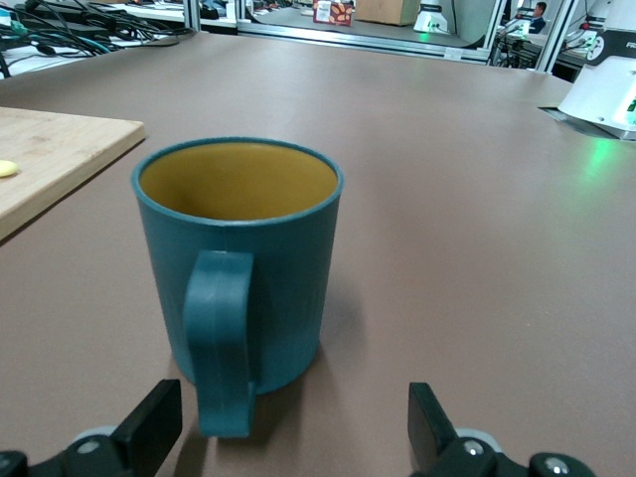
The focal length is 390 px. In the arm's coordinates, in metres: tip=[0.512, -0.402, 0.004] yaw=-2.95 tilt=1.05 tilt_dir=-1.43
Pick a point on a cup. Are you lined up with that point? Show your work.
Cup: pixel (239, 257)
Where the gripper would land if it went straight down: (296, 404)
Offset right in the picture ≈ -0.020 m
Offset up in the picture ≈ -0.002 m
Picture right, in the arm's axes = (cos(yaw), sin(yaw)) = (cos(-2.95), sin(-2.95)) = (-0.982, -0.190)
Picture up, in the arm's axes = (-sin(yaw), cos(yaw)) = (0.190, -0.982)
Move = offset right × picture right + offset up × picture up = -0.020 × (-0.982, -0.190) + (-0.002) × (0.190, -0.982) = (0.019, 0.006) m
Goal = tip + move = (0.512, -0.402) + (0.019, 0.006) = (0.531, -0.396) m
Length of the move = √(0.019² + 0.006²) = 0.01992 m
Lined up (within 0.02 m)? 0.01992 < 0.02, so yes
